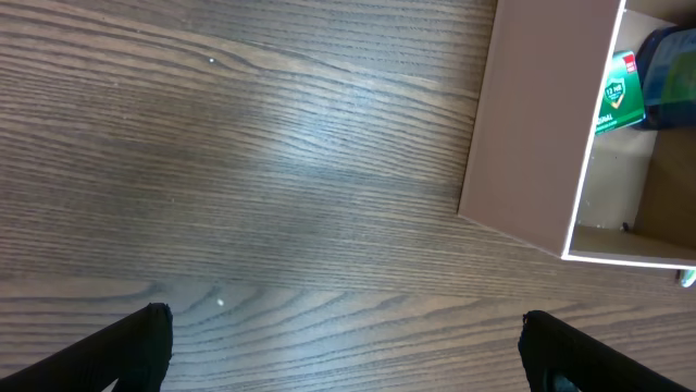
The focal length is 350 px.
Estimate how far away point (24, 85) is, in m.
0.198
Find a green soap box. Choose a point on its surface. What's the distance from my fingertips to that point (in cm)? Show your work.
Where the fingertips would meet: pixel (345, 322), depth ≈ 9.5 cm
Green soap box: pixel (622, 109), depth ≈ 26.3 cm
Forward = object depth - fingertip depth = 26.3 - 9.5 = 16.8 cm
Right of the fingertips ≈ 20.7 cm
Down from the fingertips ≈ -10.0 cm
Distance = sqrt(forward^2 + right^2 + down^2) = sqrt(16.8^2 + 20.7^2 + (-10.0)^2) = 28.5 cm
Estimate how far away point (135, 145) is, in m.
0.216
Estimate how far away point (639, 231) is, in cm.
31.6
